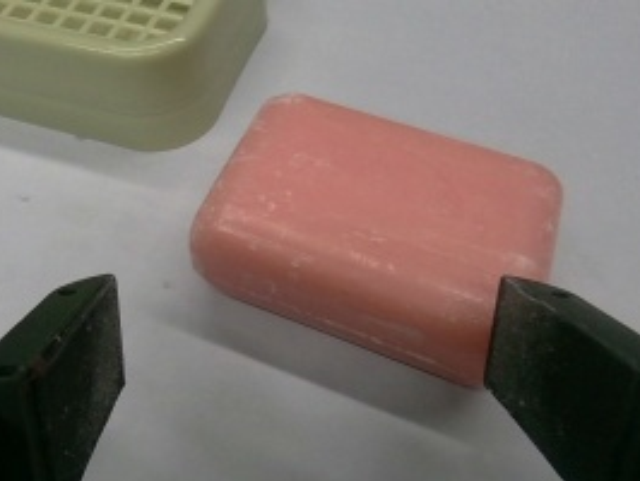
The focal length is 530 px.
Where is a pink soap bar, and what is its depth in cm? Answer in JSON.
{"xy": [369, 220], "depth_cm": 11.9}
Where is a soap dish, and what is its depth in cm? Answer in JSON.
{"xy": [114, 70], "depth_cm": 14.1}
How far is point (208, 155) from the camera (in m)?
0.162
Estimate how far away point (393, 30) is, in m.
0.190
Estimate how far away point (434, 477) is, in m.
0.116
